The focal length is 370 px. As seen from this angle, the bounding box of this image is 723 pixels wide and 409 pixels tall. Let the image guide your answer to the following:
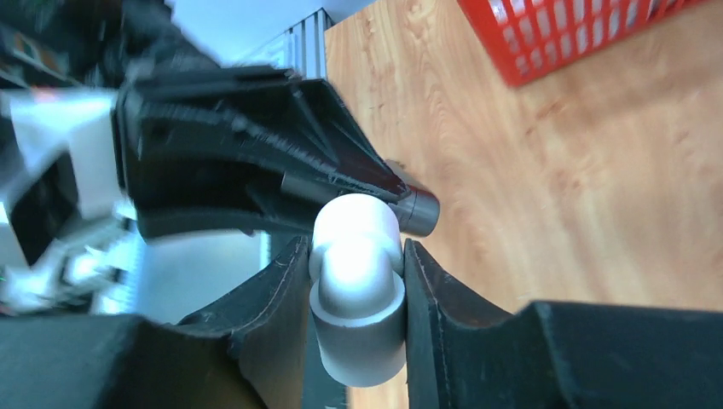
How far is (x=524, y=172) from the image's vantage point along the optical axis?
38.7cm

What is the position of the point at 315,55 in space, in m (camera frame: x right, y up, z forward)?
(-0.074, 0.258, 0.641)

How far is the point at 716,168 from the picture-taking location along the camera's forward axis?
30.5 cm

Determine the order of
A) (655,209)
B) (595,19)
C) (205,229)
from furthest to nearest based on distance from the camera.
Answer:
1. (595,19)
2. (655,209)
3. (205,229)

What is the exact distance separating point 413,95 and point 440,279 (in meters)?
0.440

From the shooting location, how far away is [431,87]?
48.9 centimetres

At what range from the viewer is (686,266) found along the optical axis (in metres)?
0.294

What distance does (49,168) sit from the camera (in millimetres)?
139

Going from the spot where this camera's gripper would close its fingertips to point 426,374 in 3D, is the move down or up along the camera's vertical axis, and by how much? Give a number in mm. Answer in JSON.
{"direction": "down", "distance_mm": 20}

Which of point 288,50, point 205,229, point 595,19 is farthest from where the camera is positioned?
point 288,50

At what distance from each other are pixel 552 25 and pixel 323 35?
422 mm

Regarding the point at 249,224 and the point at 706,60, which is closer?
the point at 249,224

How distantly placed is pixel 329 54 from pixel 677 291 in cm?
56.0

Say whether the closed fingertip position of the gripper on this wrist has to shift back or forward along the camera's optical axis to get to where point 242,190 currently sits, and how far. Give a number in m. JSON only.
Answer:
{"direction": "forward", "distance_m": 0.036}

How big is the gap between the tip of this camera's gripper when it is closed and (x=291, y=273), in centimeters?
4.9

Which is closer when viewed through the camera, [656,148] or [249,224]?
[249,224]

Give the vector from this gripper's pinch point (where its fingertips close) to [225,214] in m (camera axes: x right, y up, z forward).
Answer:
(-0.061, 0.012, 0.034)

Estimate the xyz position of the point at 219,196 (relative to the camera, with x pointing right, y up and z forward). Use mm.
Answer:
(-69, 3, 182)

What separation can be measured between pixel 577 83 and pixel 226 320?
43.8cm

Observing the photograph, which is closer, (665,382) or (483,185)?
(665,382)

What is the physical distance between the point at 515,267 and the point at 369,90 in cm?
32.8

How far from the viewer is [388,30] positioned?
1.871 ft

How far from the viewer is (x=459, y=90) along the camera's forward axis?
464 mm

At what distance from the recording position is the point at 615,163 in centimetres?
34.5

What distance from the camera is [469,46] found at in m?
0.479

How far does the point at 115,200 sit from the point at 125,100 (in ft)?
0.165

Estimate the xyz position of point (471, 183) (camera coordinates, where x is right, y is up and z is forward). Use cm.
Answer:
(12.8, 2.1, 41.4)
